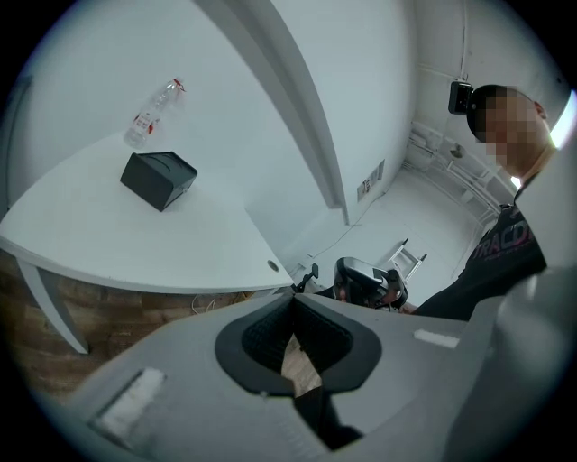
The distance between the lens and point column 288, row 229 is 131.5 cm.
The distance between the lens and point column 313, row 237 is 169.8 cm.
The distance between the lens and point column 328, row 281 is 174.4 cm.
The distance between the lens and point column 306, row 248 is 177.0 cm.
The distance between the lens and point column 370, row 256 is 164.0 cm.
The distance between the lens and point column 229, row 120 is 48.4 cm.
